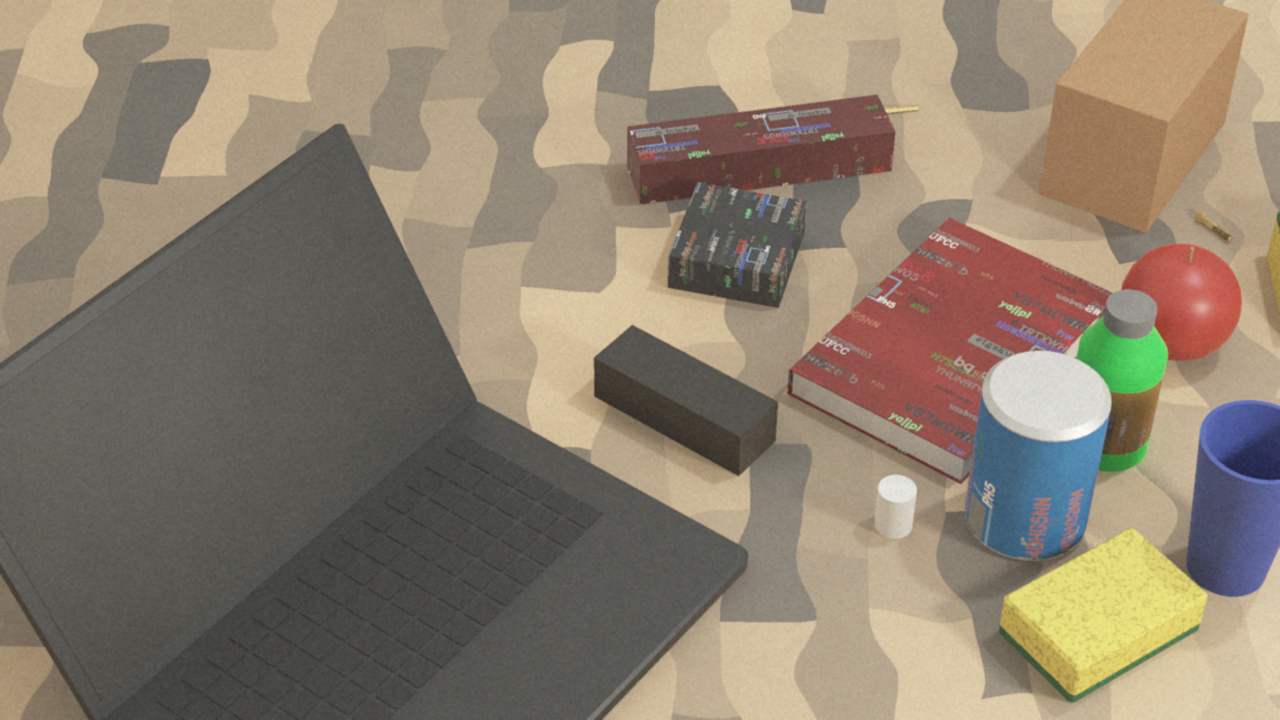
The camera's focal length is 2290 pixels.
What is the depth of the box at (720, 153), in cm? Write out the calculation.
True span: about 19.1 cm
Edge pixels: (627, 166), (895, 131)
Span in the image = sqrt((895 - 627)^2 + (166 - 131)^2) = 270 px
Distance from the camera = focal length * true span / span in the image = 2290 * 19.1 / 270 = 162.0 cm
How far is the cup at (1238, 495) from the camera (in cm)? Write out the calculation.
True span: about 11.8 cm
Edge pixels: (1228, 596), (1248, 400)
Span in the image = sqrt((1248 - 1228)^2 + (596 - 400)^2) = 197 px
Distance from the camera = focal length * true span / span in the image = 2290 * 11.8 / 197 = 137.2 cm
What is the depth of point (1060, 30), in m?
1.77
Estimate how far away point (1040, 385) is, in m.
1.32
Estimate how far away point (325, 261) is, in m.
1.36
